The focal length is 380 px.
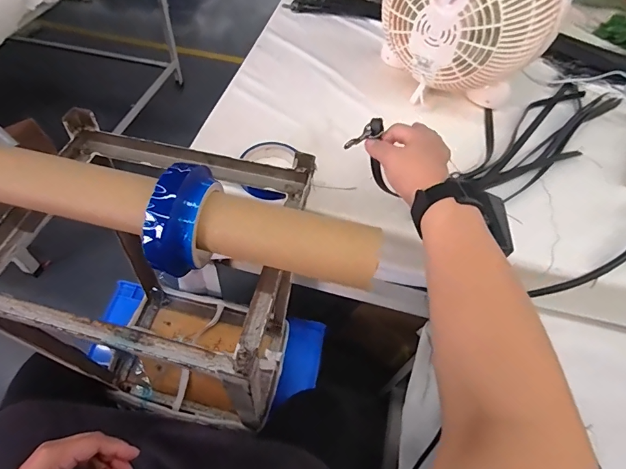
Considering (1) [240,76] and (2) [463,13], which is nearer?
(2) [463,13]

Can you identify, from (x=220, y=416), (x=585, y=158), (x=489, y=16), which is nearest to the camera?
(x=489, y=16)

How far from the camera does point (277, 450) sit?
1.965ft

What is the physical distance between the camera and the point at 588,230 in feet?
1.889

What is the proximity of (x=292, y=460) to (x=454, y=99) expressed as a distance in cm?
69.0

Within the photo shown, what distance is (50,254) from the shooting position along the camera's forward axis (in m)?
1.483

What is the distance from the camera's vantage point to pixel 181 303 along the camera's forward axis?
0.866 metres

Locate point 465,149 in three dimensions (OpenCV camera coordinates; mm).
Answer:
(240, -137, 635)

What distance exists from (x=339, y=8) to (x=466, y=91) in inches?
16.39

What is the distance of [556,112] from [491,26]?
0.282 m

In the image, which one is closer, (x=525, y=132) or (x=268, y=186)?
(x=268, y=186)

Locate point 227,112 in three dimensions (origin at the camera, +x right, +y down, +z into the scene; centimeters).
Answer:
(-17.4, -24.6, 75.3)

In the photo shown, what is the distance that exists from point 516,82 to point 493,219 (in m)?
0.573

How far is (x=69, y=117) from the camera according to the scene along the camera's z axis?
477 mm

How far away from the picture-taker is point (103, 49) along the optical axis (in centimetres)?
230.3

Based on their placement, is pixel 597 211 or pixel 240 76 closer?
pixel 597 211

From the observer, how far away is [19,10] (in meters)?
0.943

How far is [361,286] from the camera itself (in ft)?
1.196

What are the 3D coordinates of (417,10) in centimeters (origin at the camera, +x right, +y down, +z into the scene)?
(15.7, -34.6, 60.4)

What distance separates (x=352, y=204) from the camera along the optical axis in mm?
590

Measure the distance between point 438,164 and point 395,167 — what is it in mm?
54

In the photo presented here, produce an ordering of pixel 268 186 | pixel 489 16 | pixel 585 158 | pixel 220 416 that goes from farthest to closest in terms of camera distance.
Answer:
pixel 220 416 → pixel 585 158 → pixel 489 16 → pixel 268 186

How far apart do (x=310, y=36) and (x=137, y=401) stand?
35.59 inches
